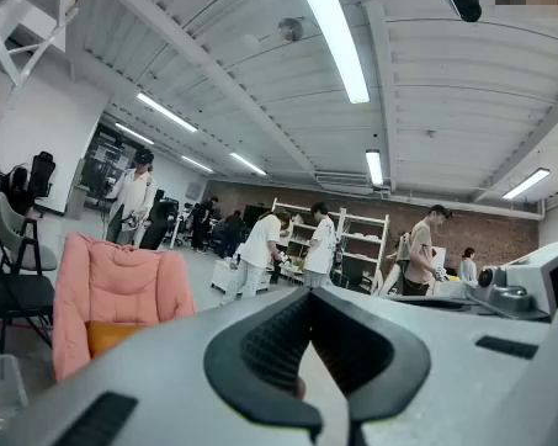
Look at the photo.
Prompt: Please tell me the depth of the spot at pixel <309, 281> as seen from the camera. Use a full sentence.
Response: Looking through the camera, the spot at pixel <309, 281> is about 213.5 cm away.

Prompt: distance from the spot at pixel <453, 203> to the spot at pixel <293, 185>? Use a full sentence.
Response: The 3D distance between the spot at pixel <453, 203> and the spot at pixel <293, 185> comes to 413.8 cm.

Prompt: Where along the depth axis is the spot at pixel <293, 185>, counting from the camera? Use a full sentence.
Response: From the lens, the spot at pixel <293, 185> is about 525.1 cm away.

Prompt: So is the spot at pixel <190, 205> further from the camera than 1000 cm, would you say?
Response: no

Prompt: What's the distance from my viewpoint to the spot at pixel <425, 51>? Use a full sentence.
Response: The camera is separated from the spot at pixel <425, 51> by 87.8 cm.

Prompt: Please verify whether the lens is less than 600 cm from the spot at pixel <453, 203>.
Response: yes

